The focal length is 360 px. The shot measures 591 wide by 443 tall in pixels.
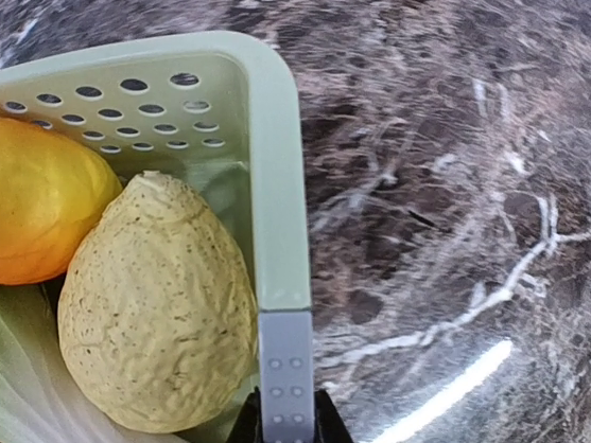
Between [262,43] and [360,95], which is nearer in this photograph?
[262,43]

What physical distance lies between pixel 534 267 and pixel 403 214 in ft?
0.27

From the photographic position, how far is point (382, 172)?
0.17 m

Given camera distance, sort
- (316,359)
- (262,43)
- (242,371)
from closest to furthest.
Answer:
1. (262,43)
2. (242,371)
3. (316,359)

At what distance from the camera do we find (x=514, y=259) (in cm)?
16.6

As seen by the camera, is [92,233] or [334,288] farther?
[334,288]

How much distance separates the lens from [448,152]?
170 mm

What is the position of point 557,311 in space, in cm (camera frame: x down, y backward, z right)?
(5.1, -16.4, 14.8)

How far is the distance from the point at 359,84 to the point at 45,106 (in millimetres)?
140

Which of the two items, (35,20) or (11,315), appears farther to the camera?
(35,20)

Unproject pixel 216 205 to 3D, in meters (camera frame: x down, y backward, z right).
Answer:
(-0.007, -0.149, -0.033)

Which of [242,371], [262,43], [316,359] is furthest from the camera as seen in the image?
[316,359]

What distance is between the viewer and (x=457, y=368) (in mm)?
158

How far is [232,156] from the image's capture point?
0.472 ft

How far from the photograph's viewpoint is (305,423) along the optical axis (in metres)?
0.07

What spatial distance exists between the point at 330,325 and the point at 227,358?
0.231ft

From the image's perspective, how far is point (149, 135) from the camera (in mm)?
119

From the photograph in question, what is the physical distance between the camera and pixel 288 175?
0.07 metres

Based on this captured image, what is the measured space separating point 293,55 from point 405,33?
6.6 cm

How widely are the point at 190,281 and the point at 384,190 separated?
0.345 ft

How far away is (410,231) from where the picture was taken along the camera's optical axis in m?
0.16

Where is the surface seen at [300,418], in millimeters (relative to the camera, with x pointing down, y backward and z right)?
(41, -69, 1)

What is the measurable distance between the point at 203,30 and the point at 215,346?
0.517 feet
